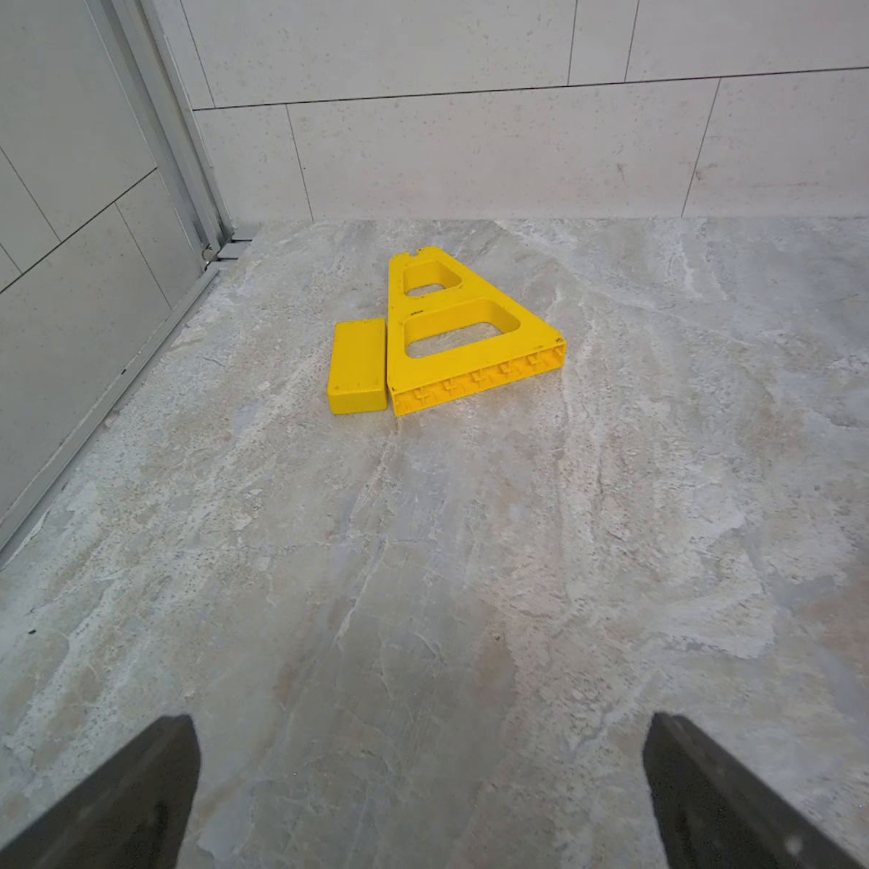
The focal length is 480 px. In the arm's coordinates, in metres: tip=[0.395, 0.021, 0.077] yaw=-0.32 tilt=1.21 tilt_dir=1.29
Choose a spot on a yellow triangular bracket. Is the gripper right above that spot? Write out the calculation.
Yellow triangular bracket: pixel (426, 381)
Where the gripper would land: (444, 799)
Offset right in the picture ≈ -0.003 m
Offset up in the picture ≈ 0.162 m
Picture right, in the arm's axes = (cos(yaw), sin(yaw)) = (cos(-0.32), sin(-0.32)) = (0.949, -0.315)
Picture up, in the arm's axes = (-sin(yaw), cos(yaw)) = (0.315, 0.949)
Move = offset right × picture right + offset up × picture up = -0.003 × (0.949, -0.315) + 0.162 × (0.315, 0.949) = (0.048, 0.155) m
Target = tip + move = (0.395, 0.021) + (0.048, 0.155) = (0.443, 0.176) m
Distance to move = √(0.048² + 0.155²) = 0.162 m
Lined up (within 0.02 m)? 0.162 ≥ 0.02, so no
